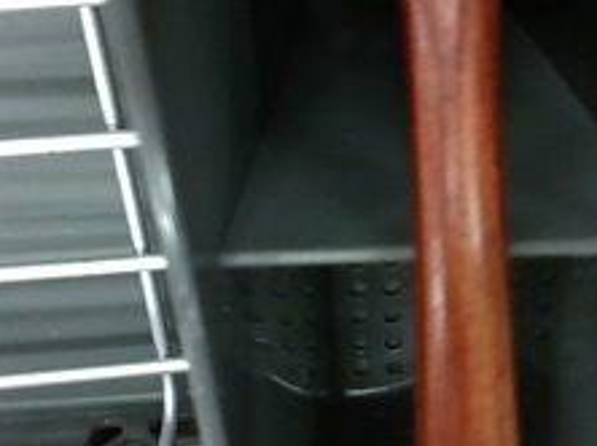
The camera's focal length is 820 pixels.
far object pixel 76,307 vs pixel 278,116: Pixel 76,307.
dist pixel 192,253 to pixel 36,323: 6.3 inches.
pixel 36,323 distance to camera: 8.7 inches.
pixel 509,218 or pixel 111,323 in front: Pixel 509,218.
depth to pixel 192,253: 2.9 inches.
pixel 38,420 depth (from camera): 8.9 inches.
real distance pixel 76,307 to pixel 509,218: 6.2 inches.
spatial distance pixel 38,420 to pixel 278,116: 5.8 inches.
